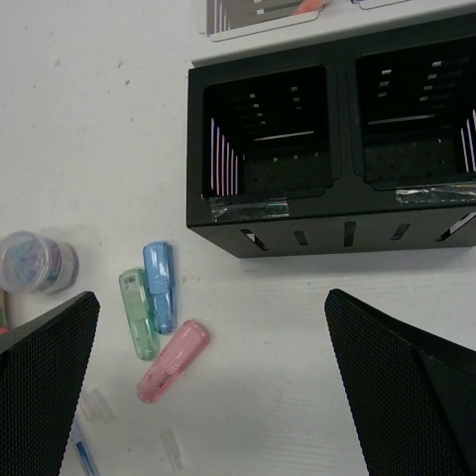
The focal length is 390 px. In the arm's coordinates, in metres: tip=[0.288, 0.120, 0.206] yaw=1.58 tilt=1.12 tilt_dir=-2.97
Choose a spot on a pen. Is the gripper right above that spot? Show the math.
Pen: pixel (78, 441)
Spot straight below the gripper: (290, 312)
Error right in the image ≈ -0.203 m
Error up in the image ≈ -0.118 m
Image right, in the arm's axes = (cos(yaw), sin(yaw)) = (cos(1.58), sin(1.58)) = (-0.009, 1.000)
Image up, in the arm's axes = (-sin(yaw), cos(yaw)) = (-1.000, -0.009)
Move = error right · image right + error up · image up = -0.203 · (-0.009, 1.000) + (-0.118) · (-1.000, -0.009) = (0.120, -0.202) m
Target = tip + move = (0.288, 0.120) + (0.120, -0.202) = (0.408, -0.082) m
Length of the move = √(0.120² + (-0.202)²) = 0.235 m
Lined up (within 0.02 m)? 0.235 ≥ 0.02, so no
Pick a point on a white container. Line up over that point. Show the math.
White container: pixel (32, 263)
Spot straight below the gripper: (290, 312)
Error right in the image ≈ -0.229 m
Error up in the image ≈ 0.046 m
Image right, in the arm's axes = (cos(yaw), sin(yaw)) = (cos(1.58), sin(1.58)) = (-0.009, 1.000)
Image up, in the arm's axes = (-sin(yaw), cos(yaw)) = (-1.000, -0.009)
Move = error right · image right + error up · image up = -0.229 · (-0.009, 1.000) + 0.046 · (-1.000, -0.009) = (-0.044, -0.229) m
Target = tip + move = (0.288, 0.120) + (-0.044, -0.229) = (0.244, -0.109) m
Length of the move = √((-0.044)² + (-0.229)²) = 0.233 m
Lined up before the move (within 0.02 m)? 0.233 ≥ 0.02, so no
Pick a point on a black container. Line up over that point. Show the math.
Black container: pixel (378, 141)
Spot straight below the gripper: (290, 312)
Error right in the image ≈ 0.080 m
Error up in the image ≈ 0.135 m
Image right, in the arm's axes = (cos(yaw), sin(yaw)) = (cos(1.58), sin(1.58)) = (-0.009, 1.000)
Image up, in the arm's axes = (-sin(yaw), cos(yaw)) = (-1.000, -0.009)
Move = error right · image right + error up · image up = 0.080 · (-0.009, 1.000) + 0.135 · (-1.000, -0.009) = (-0.136, 0.079) m
Target = tip + move = (0.288, 0.120) + (-0.136, 0.079) = (0.152, 0.199) m
Length of the move = √((-0.136)² + 0.079²) = 0.157 m
Lined up before the move (within 0.02 m)? 0.157 ≥ 0.02, so no
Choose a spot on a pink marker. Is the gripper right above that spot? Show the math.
Pink marker: pixel (190, 339)
Spot straight below the gripper: (290, 312)
Error right in the image ≈ -0.084 m
Error up in the image ≈ -0.022 m
Image right, in the arm's axes = (cos(yaw), sin(yaw)) = (cos(1.58), sin(1.58)) = (-0.009, 1.000)
Image up, in the arm's axes = (-sin(yaw), cos(yaw)) = (-1.000, -0.009)
Move = error right · image right + error up · image up = -0.084 · (-0.009, 1.000) + (-0.022) · (-1.000, -0.009) = (0.023, -0.084) m
Target = tip + move = (0.288, 0.120) + (0.023, -0.084) = (0.311, 0.036) m
Length of the move = √(0.023² + (-0.084)²) = 0.087 m
Lined up (within 0.02 m)? 0.087 ≥ 0.02, so no
